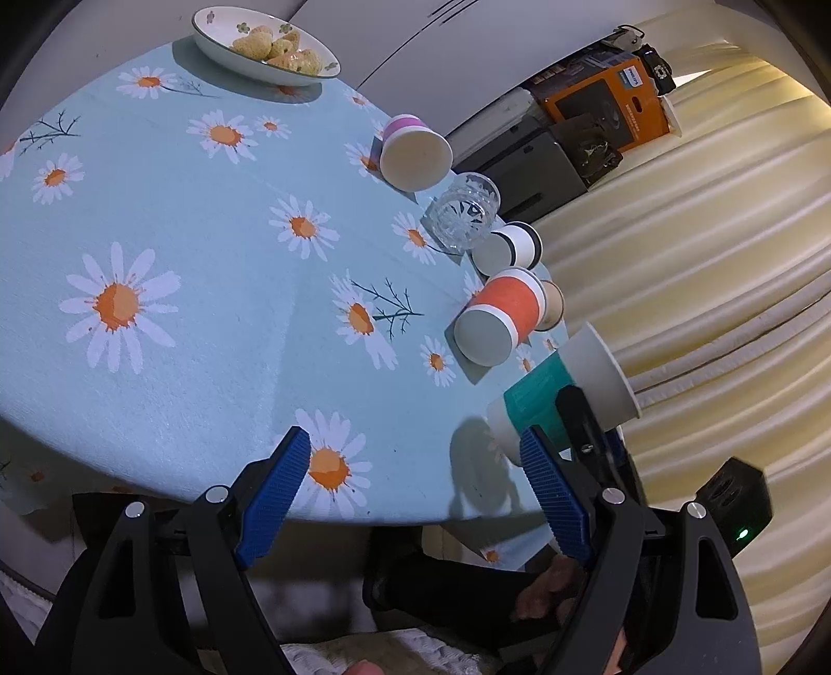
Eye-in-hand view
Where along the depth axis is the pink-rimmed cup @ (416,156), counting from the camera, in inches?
~11.2 inches
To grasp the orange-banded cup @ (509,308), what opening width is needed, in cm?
~5.8 centimeters
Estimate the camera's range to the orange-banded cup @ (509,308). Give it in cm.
~26.2 centimeters
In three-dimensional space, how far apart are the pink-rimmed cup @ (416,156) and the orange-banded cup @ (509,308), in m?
~0.181 meters
